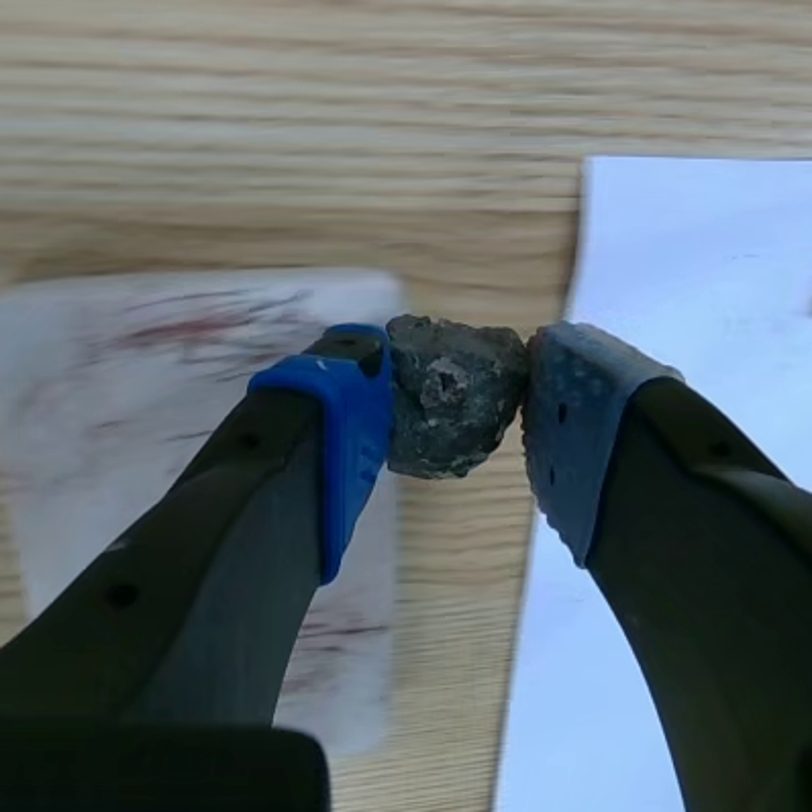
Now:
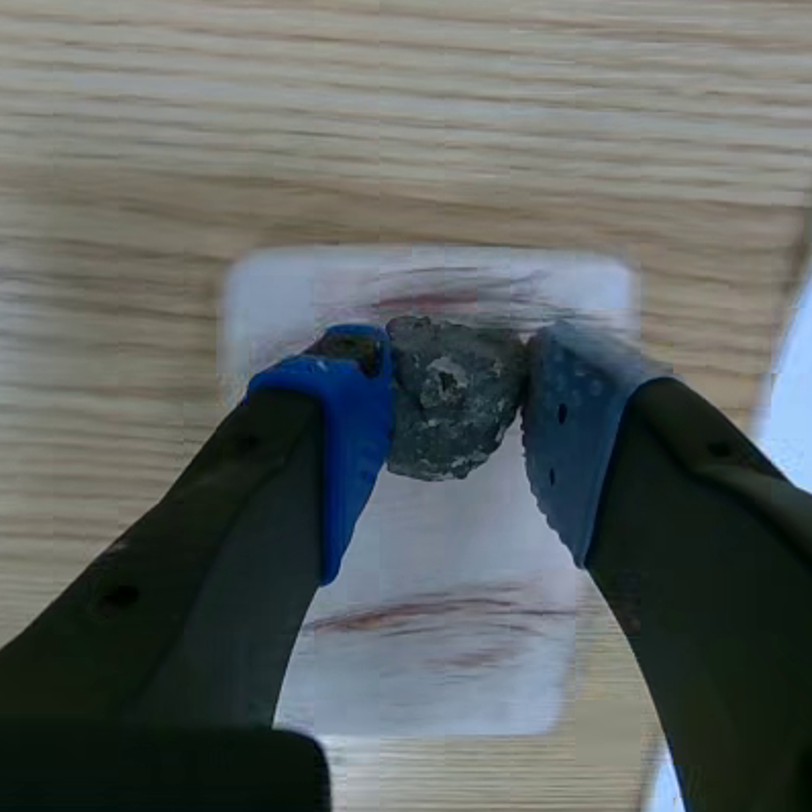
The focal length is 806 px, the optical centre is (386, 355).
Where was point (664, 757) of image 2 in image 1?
[505, 757]
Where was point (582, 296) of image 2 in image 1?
[349, 312]
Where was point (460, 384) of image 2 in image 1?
moved
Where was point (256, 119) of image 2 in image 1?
out of view
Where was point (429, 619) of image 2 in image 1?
hidden
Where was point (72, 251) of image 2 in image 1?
out of view
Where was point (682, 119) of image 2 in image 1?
[435, 132]
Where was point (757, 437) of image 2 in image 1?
hidden
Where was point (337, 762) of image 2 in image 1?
hidden
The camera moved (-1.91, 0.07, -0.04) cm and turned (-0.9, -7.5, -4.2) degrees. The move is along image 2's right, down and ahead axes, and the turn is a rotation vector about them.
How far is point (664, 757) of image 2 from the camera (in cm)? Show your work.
Match in image 1: (505, 757)
Lens distortion: small
Corrected for the turn = (505, 757) rotated by (0.9, 7.5, 4.2) degrees = (584, 763)
Parallax in x = 584 - 664 = -80 px
Pixels from centre = 584 - 386 = 198 px
Depth = (focal length * move right - pixels from centre * move ahead) / parallax = (806 * (-1.91) - 198 * (-0.04)) / (-80) = (-1539.46 - (-7.92)) / (-80) = -1531.54 / (-80) = 19.1 cm
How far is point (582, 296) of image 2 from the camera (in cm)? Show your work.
Match in image 1: (349, 312)
Lens distortion: small
Corrected for the turn = (349, 312) rotated by (0.9, 7.5, 4.2) degrees = (458, 300)
Parallax in x = 458 - 582 = -124 px
Pixels from centre = 458 - 386 = 72 px
Depth = (focal length * move right - pixels from centre * move ahead) / parallax = (806 * (-1.91) - 72 * (-0.04)) / (-124) = (-1539.46 - (-2.88)) / (-124) = -1536.58 / (-124) = 12.4 cm
